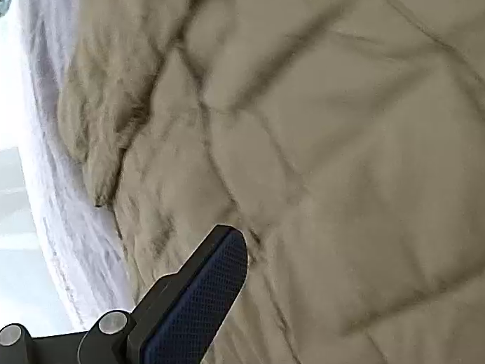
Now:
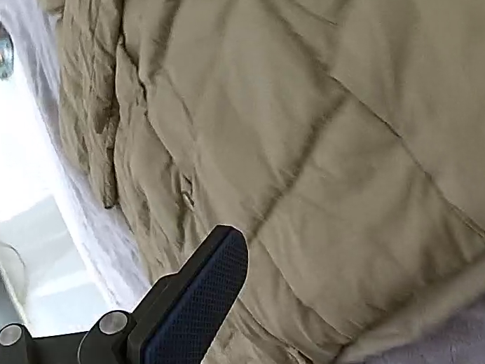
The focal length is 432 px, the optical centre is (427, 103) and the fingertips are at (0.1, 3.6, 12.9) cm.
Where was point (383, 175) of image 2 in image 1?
out of view
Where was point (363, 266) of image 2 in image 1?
out of view
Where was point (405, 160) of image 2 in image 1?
out of view
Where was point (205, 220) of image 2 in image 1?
[281, 290]
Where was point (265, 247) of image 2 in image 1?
[376, 342]
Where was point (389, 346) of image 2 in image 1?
out of view
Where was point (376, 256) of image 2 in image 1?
out of view
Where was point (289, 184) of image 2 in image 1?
[442, 291]
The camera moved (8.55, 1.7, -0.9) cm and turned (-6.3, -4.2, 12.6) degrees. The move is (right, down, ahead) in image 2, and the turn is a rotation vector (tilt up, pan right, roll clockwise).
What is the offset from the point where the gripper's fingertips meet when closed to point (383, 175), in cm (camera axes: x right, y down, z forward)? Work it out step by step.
In image 1: out of view, so can't triangulate
Depth ≈ 14.1 cm
Right of the camera = (x - centre x) · depth / focal length = (383 - 427) · 14.1 / 432 = -1.4 cm
Down from the camera = (y - centre y) · depth / focal length = (175 - 103) · 14.1 / 432 = 2.3 cm
Offset = (right, down, depth) - fingertips = (-1.4, 2.3, 14.1) - (0.1, 3.6, 12.9) = (-1.5, -1.3, 1.2) cm
Between the fingers? maybe
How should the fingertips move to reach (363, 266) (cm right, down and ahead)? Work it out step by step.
In image 1: out of view, so can't triangulate
Depth ≈ 15.2 cm
Right of the camera ≈ -2.4 cm
Down from the camera ≈ 6.1 cm
Offset = (right, down, depth) - fingertips = (-2.4, 6.1, 15.2) - (0.1, 3.6, 12.9) = (-2.5, 2.5, 2.3) cm
Between the fingers? no
